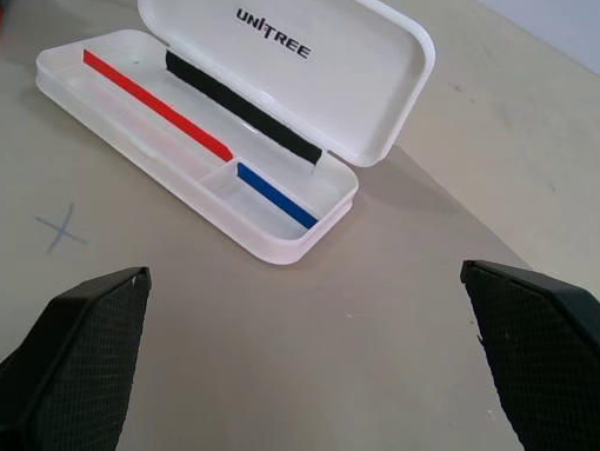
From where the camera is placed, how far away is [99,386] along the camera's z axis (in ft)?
0.230

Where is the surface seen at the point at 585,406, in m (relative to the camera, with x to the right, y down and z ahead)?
(0.040, 0.026, 0.066)

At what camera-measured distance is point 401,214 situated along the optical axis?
281 mm

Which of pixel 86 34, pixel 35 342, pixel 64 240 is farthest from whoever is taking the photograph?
pixel 86 34

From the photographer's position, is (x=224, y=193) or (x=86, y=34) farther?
(x=86, y=34)

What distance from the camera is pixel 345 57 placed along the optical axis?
0.255 metres

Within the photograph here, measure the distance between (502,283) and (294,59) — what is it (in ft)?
0.709

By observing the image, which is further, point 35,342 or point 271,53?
point 271,53

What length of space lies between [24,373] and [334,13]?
23.2 cm

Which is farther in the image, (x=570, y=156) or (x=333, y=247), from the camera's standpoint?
(x=570, y=156)

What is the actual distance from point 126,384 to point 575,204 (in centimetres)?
35.6

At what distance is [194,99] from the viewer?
30.9cm

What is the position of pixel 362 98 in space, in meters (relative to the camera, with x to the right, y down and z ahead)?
(0.035, -0.070, 0.262)

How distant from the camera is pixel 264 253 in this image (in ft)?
0.740

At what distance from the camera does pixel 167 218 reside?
0.227 metres

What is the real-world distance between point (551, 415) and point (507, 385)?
1.2 centimetres

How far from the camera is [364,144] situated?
276 millimetres

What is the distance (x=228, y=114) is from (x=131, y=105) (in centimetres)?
6.3

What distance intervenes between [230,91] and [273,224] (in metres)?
0.107

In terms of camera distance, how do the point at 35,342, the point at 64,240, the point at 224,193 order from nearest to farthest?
1. the point at 35,342
2. the point at 64,240
3. the point at 224,193

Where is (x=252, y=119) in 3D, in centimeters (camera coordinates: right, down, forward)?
(-3.1, -6.9, 30.5)

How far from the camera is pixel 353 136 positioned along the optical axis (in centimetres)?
27.7

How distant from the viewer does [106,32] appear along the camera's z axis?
0.335m
